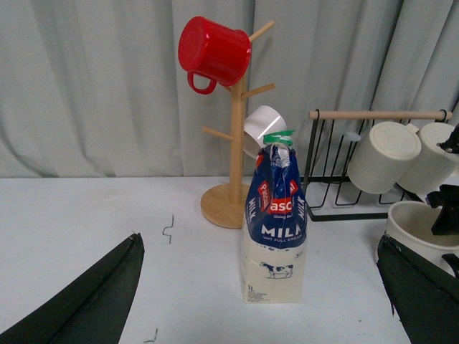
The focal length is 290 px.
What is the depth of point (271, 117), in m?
0.474
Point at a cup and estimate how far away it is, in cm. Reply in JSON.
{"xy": [214, 50], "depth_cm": 33.9}
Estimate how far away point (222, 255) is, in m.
0.434
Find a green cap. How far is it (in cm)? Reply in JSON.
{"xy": [281, 136], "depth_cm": 29.2}
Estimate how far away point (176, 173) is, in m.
0.615
